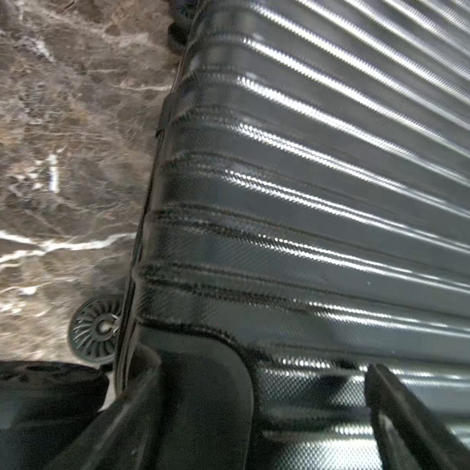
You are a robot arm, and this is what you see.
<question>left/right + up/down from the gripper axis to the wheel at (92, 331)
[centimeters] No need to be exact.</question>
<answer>left 16 centimeters and down 10 centimeters</answer>
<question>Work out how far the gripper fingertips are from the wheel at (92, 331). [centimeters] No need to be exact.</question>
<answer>23 centimeters</answer>
